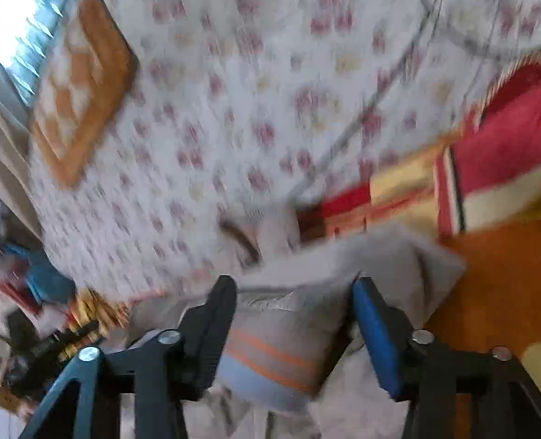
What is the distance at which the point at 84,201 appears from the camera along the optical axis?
567mm

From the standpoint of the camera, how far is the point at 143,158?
43.7cm

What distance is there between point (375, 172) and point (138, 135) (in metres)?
0.367

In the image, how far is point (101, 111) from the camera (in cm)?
39.1

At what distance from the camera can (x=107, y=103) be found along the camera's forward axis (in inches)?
14.90

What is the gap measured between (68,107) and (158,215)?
0.908ft

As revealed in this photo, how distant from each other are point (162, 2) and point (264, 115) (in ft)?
0.717

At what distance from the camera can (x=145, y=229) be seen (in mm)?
494

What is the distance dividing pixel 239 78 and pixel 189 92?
85 millimetres

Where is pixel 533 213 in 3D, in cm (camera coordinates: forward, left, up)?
(14.5, -19.5, 0.2)

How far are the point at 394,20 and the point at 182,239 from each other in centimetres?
42.7

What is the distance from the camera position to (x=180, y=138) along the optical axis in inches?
15.42

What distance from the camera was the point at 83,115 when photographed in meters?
0.403

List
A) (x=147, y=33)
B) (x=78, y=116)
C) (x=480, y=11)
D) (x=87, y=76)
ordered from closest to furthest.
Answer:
(x=480, y=11), (x=147, y=33), (x=87, y=76), (x=78, y=116)

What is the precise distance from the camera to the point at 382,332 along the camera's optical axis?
81 millimetres

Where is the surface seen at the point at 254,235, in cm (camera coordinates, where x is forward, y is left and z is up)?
(35.2, 1.9, -2.0)

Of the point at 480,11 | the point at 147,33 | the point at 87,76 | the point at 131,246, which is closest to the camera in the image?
the point at 480,11

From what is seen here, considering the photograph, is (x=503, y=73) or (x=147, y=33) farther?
(x=147, y=33)

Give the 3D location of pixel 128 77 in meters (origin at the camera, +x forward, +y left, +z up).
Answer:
(0.351, 0.218, 0.209)

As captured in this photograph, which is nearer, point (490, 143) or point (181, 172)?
point (490, 143)

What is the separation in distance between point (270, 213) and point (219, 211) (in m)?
0.091

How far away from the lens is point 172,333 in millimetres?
80

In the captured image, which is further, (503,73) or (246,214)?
(246,214)
